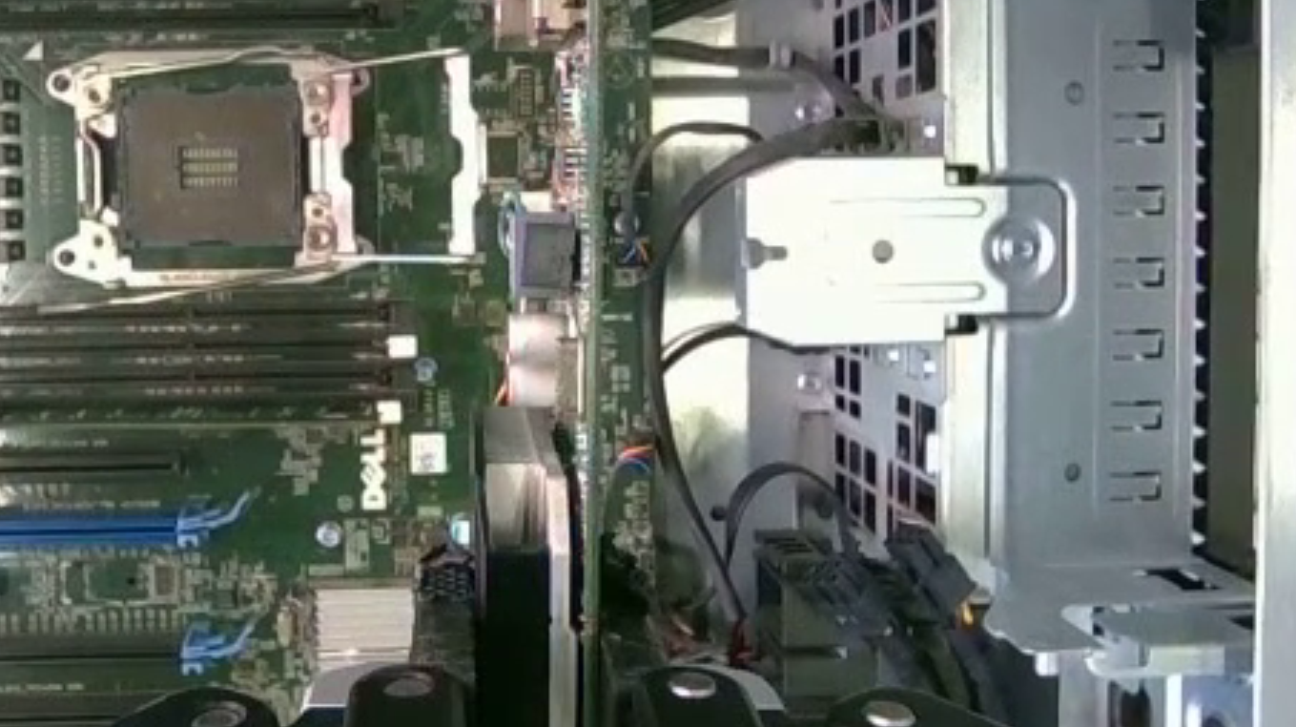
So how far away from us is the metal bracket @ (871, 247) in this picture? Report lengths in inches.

about 11.5 inches

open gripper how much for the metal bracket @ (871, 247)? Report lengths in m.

about 0.048 meters

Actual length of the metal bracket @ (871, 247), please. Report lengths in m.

about 0.082 meters

